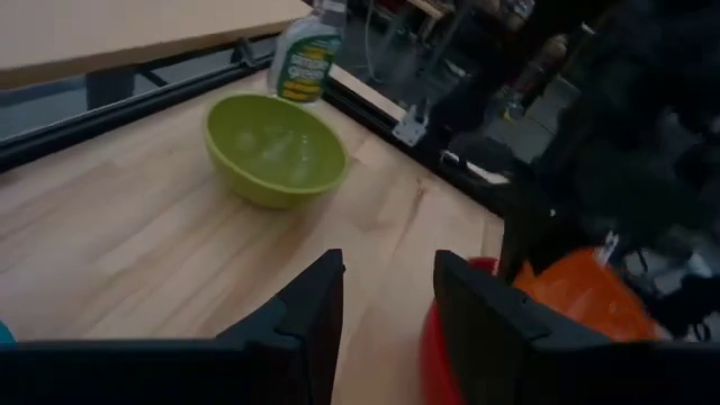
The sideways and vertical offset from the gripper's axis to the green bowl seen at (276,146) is 14 centimeters to the left and 4 centimeters down.
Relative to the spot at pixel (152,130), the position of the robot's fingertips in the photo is lower.
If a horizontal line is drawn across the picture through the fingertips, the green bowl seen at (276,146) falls above it.
